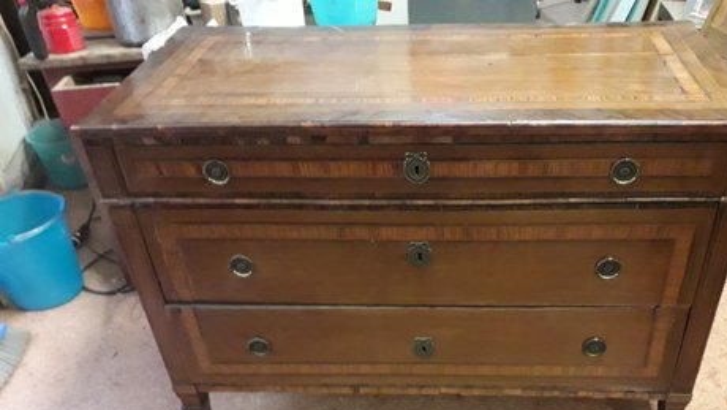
Compute the depth of the middle drawer at (436,261) in camera coordinates. Use feet. -> I'd estimate 5.2 feet.
Estimate how far from the lens the antique wooden chest of drawers at (432,209) is. Use feet. -> Approximately 5.0 feet.
Work out how far the drawer front at (432,171) is from the camera's viewpoint. Use feet. -> Maybe 4.8 feet.
What distance separates the teal plastic bin at (56,154) from the camera? Use feet. -> It's about 9.2 feet away.
What does the middle drawer at (436,261) measure lengthwise? Use feet. -> 3.3 feet, roughly.
